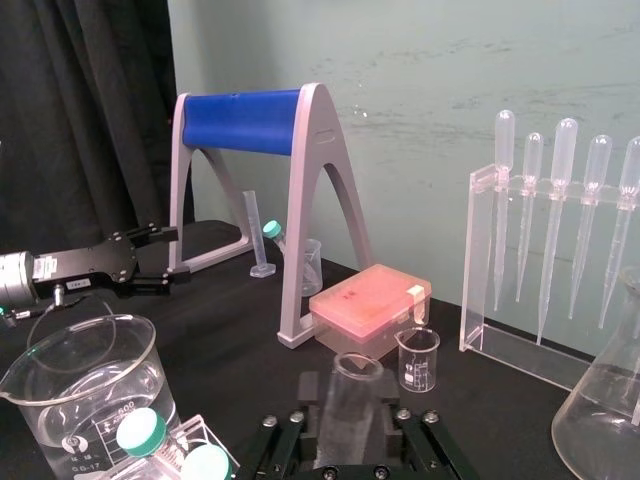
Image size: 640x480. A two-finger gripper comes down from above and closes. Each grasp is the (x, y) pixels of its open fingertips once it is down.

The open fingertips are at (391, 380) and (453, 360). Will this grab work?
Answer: Yes

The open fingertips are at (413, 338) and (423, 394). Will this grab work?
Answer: Yes

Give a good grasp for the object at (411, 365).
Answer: [[385, 362], [450, 366]]

